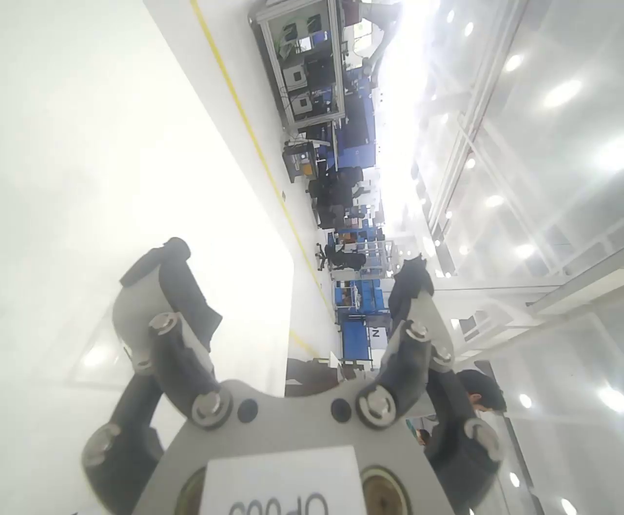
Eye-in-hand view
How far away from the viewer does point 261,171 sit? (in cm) 236.4 centimeters
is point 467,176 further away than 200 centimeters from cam yes
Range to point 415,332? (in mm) 82 millimeters
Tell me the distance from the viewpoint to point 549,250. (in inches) 138.0 inches
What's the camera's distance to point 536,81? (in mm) 3690 millimeters
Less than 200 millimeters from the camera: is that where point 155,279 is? yes
